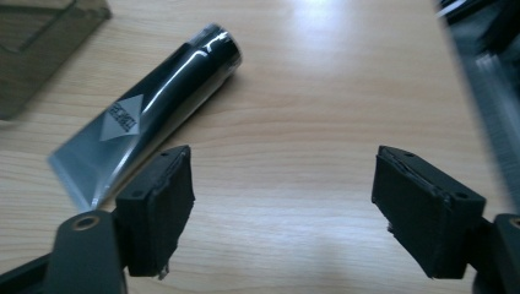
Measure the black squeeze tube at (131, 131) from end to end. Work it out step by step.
Real size: about 14.1 cm
Edge pixels: (65, 187), (236, 45)
Size in the image = sqrt((236 - 65)^2 + (187 - 45)^2) = 222 px
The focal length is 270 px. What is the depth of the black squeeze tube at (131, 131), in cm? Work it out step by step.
Depth = focal length * real size / size in the image = 270 * 14.1 / 222 = 17.1 cm
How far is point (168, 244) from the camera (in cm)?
7.4
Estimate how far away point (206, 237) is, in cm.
14.9
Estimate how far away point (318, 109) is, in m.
0.192
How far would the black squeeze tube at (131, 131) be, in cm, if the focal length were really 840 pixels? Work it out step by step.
Depth = focal length * real size / size in the image = 840 * 14.1 / 222 = 53.4 cm
